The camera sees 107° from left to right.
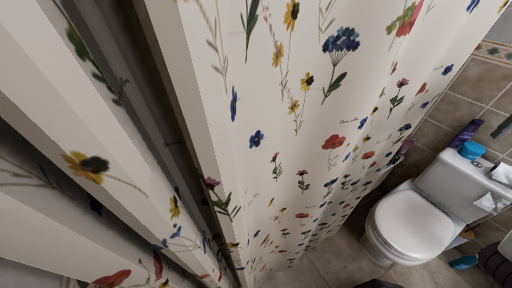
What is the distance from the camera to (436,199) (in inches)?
48.97

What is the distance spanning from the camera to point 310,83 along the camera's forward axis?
0.319m

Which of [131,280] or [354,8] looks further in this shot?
[131,280]

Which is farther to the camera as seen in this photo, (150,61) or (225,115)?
(150,61)

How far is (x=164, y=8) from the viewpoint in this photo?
106 millimetres

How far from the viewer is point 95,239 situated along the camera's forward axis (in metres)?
0.203

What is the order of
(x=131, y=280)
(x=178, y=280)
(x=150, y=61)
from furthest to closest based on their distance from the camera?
(x=178, y=280) > (x=131, y=280) > (x=150, y=61)

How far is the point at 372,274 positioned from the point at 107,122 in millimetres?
1767

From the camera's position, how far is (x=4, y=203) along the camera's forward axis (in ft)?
0.431

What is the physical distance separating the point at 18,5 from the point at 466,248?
2.205 m

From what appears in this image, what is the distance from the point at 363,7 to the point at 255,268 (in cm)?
92.4

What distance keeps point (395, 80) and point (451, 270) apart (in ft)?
5.644

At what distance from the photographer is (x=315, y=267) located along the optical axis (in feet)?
4.499

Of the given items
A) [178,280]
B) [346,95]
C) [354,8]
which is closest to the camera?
[354,8]

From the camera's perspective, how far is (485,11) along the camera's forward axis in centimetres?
45.4

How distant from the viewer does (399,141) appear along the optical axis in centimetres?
76.6

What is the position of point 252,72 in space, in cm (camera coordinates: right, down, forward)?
(-0.4, -8.1, 21.9)

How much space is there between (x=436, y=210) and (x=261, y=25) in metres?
1.600

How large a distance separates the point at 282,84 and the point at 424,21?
0.318 meters

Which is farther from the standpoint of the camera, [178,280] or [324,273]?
[324,273]

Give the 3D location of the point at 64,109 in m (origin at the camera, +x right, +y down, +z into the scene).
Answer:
(-0.106, -0.019, 0.106)

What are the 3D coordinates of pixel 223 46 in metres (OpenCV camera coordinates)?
(-0.025, -0.074, 0.146)

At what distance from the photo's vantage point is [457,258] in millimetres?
1307
